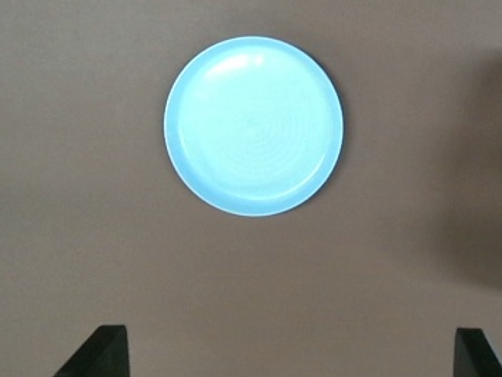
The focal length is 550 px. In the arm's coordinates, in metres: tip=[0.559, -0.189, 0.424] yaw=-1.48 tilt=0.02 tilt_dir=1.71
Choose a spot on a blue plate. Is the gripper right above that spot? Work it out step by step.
Blue plate: pixel (253, 126)
Where the gripper would land: (323, 173)
Gap right in the image ≈ -0.073 m
Gap up in the image ≈ 0.051 m
Image right, in the arm's axes = (cos(yaw), sin(yaw)) = (cos(-1.48), sin(-1.48)) = (0.091, -0.996)
Image up, in the arm's axes = (-sin(yaw), cos(yaw)) = (0.996, 0.091)
Move = gap right × image right + gap up × image up = -0.073 × (0.091, -0.996) + 0.051 × (0.996, 0.091) = (0.044, 0.077) m
Goal = tip + move = (0.559, -0.189) + (0.044, 0.077) = (0.603, -0.112) m
Distance to move = √(0.044² + 0.077²) = 0.089 m
Lined up (within 0.02 m)? 0.089 ≥ 0.02, so no
